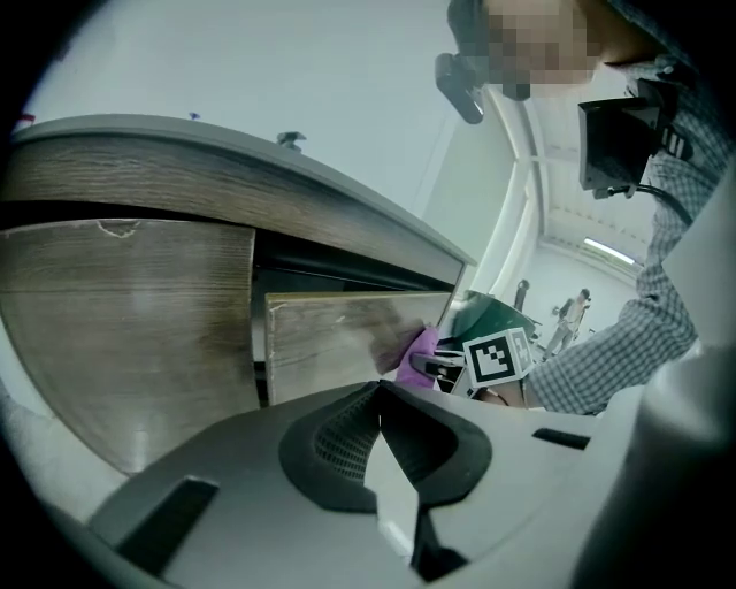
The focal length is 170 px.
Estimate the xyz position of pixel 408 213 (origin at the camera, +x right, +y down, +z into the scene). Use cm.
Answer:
(4.4, -9.7, 19.3)

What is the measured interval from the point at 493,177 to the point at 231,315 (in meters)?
2.34

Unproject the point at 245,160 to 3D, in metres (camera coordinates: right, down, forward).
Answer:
(-0.095, -0.102, 0.094)

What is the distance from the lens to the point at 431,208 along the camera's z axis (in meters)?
1.07

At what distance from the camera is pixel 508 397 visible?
18.7cm

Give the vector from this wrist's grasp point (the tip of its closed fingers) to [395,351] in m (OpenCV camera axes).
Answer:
(0.034, 0.050, 0.198)

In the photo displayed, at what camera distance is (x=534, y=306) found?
3582mm

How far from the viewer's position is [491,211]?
1.68 m

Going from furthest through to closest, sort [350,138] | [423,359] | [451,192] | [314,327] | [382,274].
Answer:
[451,192]
[350,138]
[423,359]
[382,274]
[314,327]

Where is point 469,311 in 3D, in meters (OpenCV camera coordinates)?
(0.889, 0.148, 1.455)

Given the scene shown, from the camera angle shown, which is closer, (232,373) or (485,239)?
(232,373)

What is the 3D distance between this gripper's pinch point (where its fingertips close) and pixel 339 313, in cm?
9.0

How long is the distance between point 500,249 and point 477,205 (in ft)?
3.25

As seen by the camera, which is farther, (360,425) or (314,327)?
(314,327)

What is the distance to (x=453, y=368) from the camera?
248 mm

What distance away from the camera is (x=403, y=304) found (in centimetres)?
25.7

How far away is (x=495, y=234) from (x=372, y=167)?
2.19m

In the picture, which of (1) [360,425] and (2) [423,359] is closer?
(1) [360,425]

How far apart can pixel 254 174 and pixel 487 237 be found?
239.6 cm

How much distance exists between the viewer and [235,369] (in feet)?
0.55

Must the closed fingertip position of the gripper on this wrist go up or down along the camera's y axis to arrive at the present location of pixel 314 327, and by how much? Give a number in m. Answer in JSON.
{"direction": "up", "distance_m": 0.021}

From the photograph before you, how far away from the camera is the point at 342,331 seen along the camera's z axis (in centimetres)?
19.6

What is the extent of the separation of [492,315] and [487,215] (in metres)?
1.16

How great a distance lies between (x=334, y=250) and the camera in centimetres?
18.5

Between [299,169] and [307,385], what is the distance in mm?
229

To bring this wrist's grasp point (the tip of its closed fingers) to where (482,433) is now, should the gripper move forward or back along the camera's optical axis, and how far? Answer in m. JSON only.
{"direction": "back", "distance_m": 0.062}

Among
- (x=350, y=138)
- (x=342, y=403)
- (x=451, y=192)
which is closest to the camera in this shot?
(x=342, y=403)
